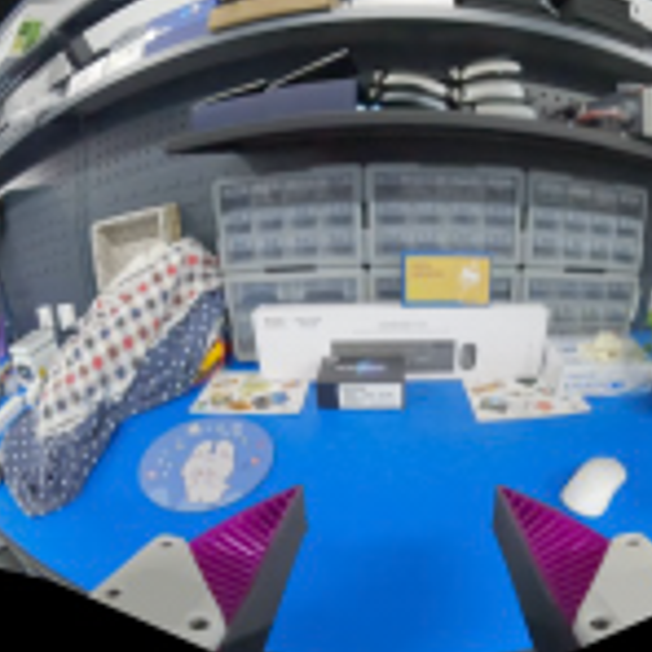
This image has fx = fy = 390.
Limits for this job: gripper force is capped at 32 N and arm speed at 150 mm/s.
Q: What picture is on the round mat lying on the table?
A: It shows a pale, cartoon-like animal that looks like a bunny.
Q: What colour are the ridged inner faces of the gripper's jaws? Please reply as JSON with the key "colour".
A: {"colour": "purple"}
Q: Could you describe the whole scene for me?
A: A two-jawed gripper reaches over a bright blue work surface holding a round mat, a computer mouse, some boxes and a dotted fabric item. Clear plastic storage cases are stacked at the back against a dark pegboard wall. Above them, dark shelves hold more boxes and assorted gear.
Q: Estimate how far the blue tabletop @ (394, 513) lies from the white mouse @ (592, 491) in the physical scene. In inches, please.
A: Close to 9.5 inches.
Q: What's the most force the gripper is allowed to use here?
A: The gripper force is capped at 32 N.
